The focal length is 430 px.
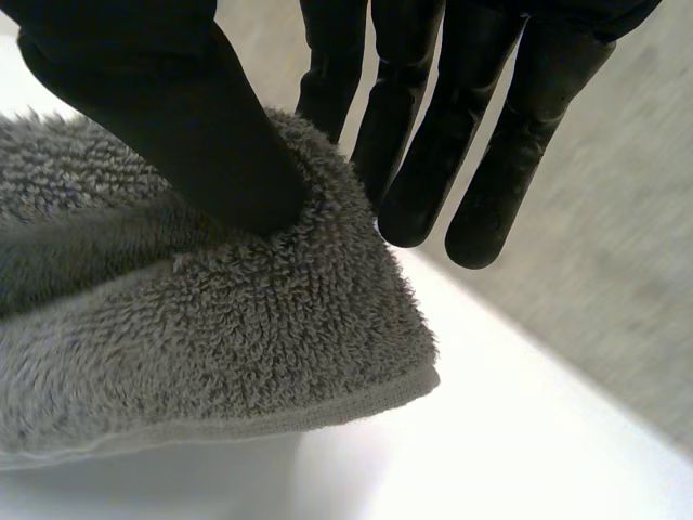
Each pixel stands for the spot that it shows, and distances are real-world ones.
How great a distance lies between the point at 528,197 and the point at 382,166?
0.552m

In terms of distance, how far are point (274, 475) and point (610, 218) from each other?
56.1cm

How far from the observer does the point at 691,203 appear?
540mm

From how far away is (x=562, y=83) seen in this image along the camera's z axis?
0.109m

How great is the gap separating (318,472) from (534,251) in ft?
1.656

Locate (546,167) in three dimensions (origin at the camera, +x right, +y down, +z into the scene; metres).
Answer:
(0.296, -0.130, 0.618)

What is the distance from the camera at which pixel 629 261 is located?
22.93 inches

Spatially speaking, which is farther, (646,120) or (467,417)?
(646,120)

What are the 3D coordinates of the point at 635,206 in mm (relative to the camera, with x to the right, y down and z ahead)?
(395, -68, 570)

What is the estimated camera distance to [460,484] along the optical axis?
31.6 centimetres

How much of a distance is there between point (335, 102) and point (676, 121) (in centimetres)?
58.3

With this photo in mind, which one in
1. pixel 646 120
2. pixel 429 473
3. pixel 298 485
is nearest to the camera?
pixel 298 485

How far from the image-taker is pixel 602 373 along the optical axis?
0.619 m

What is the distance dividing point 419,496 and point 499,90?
566mm

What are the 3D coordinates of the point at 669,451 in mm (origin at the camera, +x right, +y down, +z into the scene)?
(434, 258, 561)

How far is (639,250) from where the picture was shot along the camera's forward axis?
0.575m

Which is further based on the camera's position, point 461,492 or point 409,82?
point 461,492

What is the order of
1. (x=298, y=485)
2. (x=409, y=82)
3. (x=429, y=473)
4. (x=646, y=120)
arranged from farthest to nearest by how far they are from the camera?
(x=646, y=120) → (x=429, y=473) → (x=298, y=485) → (x=409, y=82)

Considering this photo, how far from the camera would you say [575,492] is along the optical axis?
0.379 m

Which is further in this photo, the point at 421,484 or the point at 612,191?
the point at 612,191

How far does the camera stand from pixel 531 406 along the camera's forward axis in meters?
0.472

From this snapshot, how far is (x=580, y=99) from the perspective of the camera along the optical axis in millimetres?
584

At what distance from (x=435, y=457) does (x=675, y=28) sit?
1.926 ft
